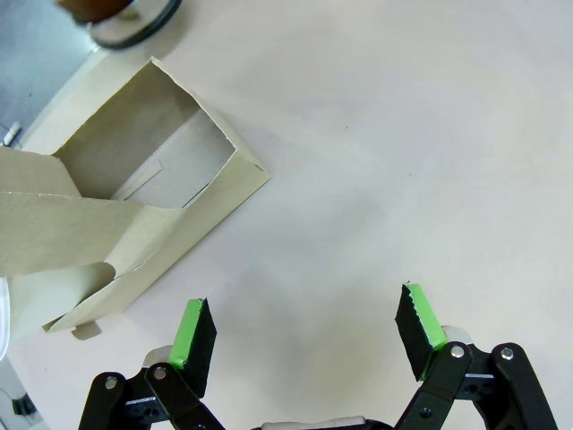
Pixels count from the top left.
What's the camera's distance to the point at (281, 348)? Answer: 0.234 m
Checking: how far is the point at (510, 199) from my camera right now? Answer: 0.215 m
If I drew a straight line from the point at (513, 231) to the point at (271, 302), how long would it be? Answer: 0.199 m
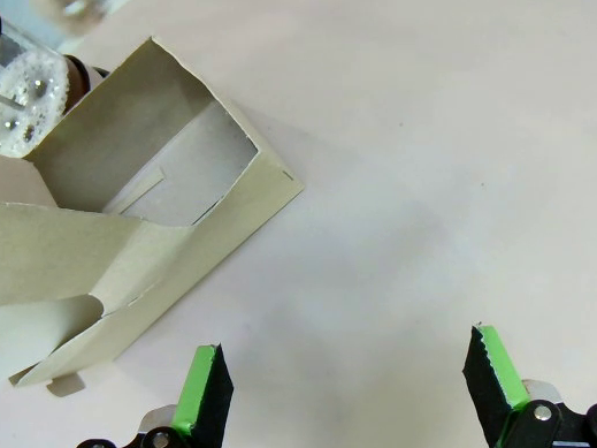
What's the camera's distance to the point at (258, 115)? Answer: 0.254 m
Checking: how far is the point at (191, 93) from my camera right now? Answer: 0.238 m
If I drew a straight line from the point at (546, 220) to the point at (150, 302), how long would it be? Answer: 0.228 m
